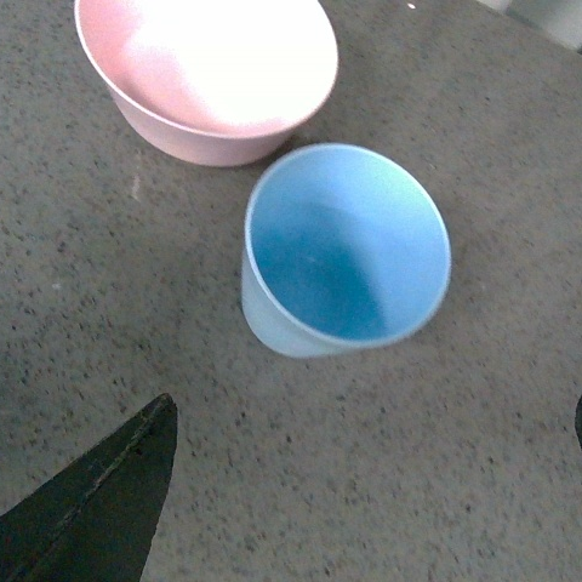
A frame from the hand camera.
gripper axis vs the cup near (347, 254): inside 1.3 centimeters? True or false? False
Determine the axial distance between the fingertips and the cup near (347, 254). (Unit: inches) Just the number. 5.2
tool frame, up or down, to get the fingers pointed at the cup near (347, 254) down
